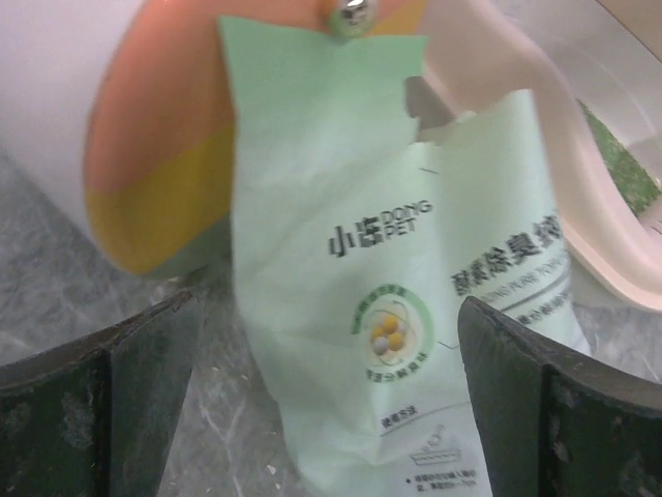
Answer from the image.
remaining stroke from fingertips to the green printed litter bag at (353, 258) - 3.8 centimeters
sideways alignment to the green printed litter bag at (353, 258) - right by 0.8 centimeters
